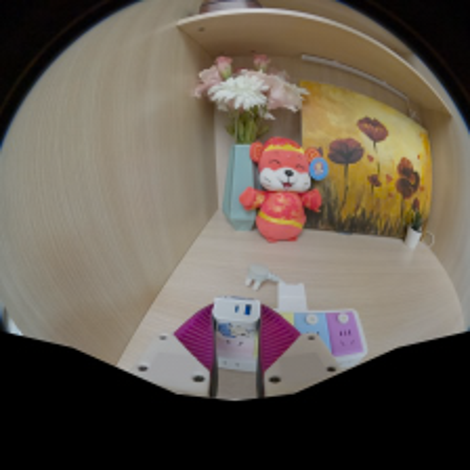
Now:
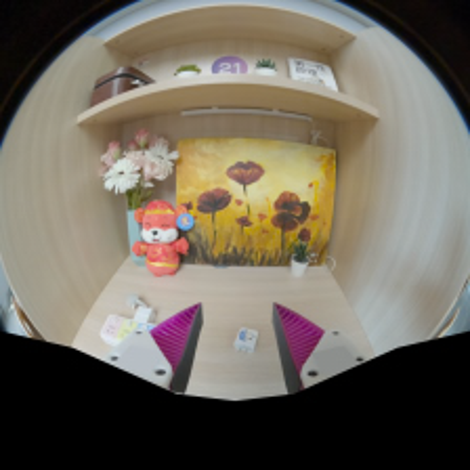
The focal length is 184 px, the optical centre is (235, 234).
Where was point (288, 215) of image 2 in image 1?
[406, 181]
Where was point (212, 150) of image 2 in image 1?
[340, 98]
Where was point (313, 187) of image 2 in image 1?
[420, 159]
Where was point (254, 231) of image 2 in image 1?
[382, 194]
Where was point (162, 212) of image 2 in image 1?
[295, 150]
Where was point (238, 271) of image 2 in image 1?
[365, 239]
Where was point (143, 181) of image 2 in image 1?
[265, 109]
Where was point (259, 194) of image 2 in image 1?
[386, 154]
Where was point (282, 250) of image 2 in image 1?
[400, 219]
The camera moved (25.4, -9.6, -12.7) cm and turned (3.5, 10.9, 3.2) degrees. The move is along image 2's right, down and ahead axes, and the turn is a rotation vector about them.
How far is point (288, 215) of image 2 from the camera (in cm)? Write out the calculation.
Same point in image 1: (406, 181)
Lens distortion: too large to triangulate
Estimated depth ≈ 54.9 cm
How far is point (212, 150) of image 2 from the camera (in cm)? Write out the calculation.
Same point in image 1: (340, 98)
Lens distortion: too large to triangulate
Estimated depth ≈ 50.0 cm
